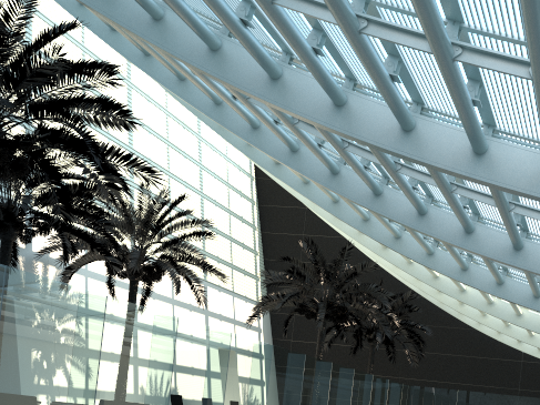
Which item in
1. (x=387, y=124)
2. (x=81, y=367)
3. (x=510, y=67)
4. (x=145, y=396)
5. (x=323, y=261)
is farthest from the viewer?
(x=323, y=261)

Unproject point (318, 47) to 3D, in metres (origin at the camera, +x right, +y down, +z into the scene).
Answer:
(0.57, -1.72, 11.44)

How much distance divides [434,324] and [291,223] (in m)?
8.32

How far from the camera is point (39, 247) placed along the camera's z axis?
27074mm

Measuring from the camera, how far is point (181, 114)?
3919 cm

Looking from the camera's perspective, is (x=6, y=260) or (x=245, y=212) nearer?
(x=6, y=260)

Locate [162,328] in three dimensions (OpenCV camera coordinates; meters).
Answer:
(-2.02, 2.37, 18.24)

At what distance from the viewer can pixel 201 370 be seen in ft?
65.5

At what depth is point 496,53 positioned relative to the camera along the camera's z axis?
8.99 metres

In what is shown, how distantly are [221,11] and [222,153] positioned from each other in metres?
31.8

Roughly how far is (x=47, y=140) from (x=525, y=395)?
30760mm

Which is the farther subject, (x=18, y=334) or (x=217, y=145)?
(x=217, y=145)

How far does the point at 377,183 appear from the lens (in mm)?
18138

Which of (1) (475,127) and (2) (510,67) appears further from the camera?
(1) (475,127)

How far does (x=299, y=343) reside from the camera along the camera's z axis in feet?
145

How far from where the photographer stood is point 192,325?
19502 millimetres

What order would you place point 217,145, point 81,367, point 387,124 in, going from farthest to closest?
point 217,145 → point 81,367 → point 387,124

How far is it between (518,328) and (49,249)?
57.4 ft

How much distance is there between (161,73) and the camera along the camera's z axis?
813 inches

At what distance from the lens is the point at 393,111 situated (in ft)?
38.1

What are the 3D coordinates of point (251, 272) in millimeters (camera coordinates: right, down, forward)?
(-847, 3126, 43630)

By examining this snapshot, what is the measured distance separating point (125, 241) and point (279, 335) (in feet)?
46.8

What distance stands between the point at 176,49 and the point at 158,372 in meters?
6.90
